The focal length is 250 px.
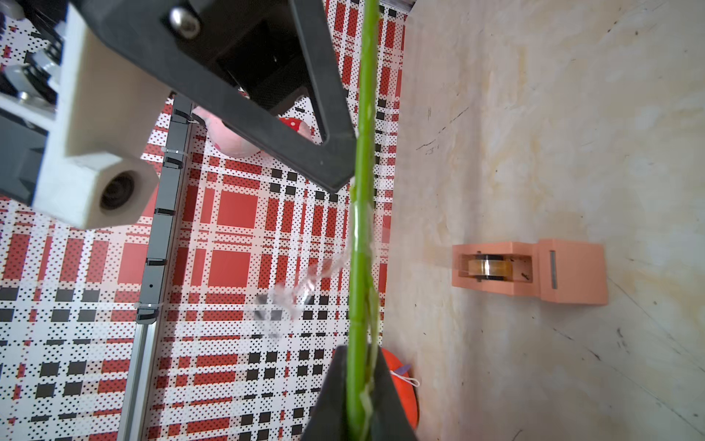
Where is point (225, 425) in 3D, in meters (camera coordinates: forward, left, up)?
(0.485, 0.258, -0.381)

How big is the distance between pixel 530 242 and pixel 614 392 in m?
0.123

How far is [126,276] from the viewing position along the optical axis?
446 mm

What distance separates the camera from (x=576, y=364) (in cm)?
20.8

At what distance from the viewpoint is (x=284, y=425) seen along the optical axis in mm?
522

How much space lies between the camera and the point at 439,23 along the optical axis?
0.474 m

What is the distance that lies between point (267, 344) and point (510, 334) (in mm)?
456

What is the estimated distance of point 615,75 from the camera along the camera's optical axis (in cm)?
20.4

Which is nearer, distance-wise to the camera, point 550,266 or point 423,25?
point 550,266

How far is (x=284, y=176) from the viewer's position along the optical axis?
0.557 metres

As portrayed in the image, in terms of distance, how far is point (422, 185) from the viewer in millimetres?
471

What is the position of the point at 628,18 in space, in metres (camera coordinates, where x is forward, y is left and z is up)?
(0.200, -0.219, 0.151)

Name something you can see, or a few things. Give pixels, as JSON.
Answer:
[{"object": "stems", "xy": [362, 229]}]

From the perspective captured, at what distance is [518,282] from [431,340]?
0.219m

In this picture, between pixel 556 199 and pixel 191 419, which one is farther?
pixel 191 419

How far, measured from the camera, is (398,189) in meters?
0.556

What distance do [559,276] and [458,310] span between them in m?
0.186

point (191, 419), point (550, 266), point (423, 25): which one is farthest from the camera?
point (423, 25)
